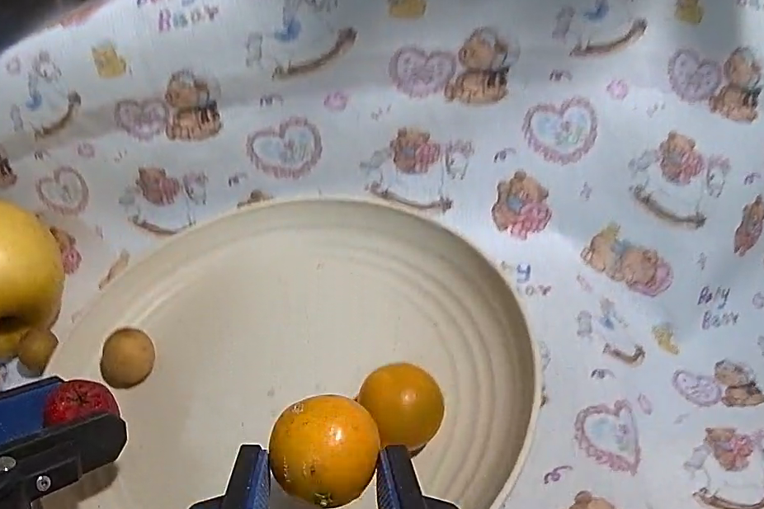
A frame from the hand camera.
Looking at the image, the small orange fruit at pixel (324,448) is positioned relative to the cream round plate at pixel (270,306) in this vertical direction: down.
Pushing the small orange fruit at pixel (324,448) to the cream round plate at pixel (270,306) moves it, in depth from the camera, farther
